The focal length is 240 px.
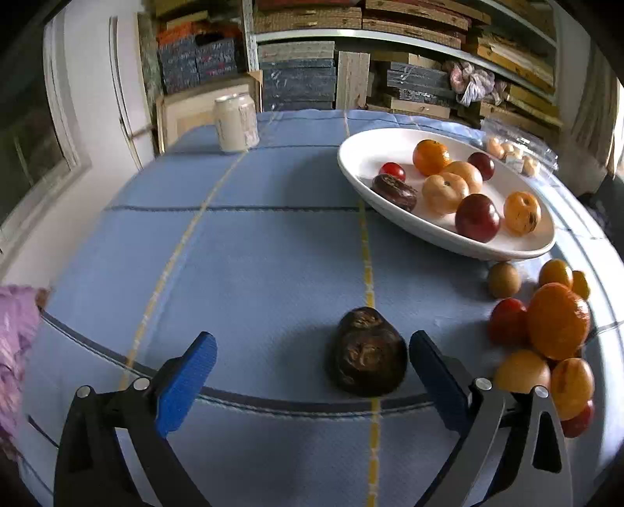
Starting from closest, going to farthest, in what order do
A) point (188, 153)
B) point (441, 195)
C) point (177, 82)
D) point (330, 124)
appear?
point (441, 195), point (188, 153), point (330, 124), point (177, 82)

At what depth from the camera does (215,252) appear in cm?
18.1

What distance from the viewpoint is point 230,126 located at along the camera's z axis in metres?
0.284

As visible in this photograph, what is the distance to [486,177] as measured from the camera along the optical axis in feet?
0.769

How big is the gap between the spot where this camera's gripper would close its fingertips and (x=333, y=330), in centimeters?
1.4

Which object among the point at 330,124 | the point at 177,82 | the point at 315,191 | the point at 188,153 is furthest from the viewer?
the point at 177,82

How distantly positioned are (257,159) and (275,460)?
32.0 cm

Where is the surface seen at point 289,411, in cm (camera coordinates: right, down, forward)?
(-1.2, 7.4, 10.6)

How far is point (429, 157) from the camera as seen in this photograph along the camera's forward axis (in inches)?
8.66

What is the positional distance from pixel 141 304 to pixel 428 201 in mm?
250

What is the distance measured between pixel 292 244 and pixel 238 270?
0.046 m

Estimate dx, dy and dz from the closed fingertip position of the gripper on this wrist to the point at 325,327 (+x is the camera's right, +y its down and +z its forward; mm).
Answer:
(8, 2, 8)

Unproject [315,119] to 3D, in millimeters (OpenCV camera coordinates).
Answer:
(5, -298, 424)

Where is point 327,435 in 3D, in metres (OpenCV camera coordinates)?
(0.007, 0.084, 0.097)

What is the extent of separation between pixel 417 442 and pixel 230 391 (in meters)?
0.103

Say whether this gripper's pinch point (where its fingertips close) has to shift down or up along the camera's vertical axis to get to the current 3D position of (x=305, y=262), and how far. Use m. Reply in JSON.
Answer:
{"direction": "up", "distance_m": 0.037}

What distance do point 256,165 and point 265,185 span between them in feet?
0.188

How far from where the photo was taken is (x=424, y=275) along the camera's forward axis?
0.524ft

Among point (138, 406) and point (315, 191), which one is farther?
point (315, 191)

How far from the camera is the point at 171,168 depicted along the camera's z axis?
29.7cm

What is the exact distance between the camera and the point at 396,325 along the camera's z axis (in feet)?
0.447

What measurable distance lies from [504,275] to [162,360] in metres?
0.235

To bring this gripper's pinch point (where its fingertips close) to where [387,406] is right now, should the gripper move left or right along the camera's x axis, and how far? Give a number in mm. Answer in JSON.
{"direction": "right", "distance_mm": 39}

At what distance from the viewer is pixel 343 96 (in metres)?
1.021

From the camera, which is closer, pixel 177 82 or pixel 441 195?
pixel 441 195

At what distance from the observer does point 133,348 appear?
0.407ft

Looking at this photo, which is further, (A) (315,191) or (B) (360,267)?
(A) (315,191)
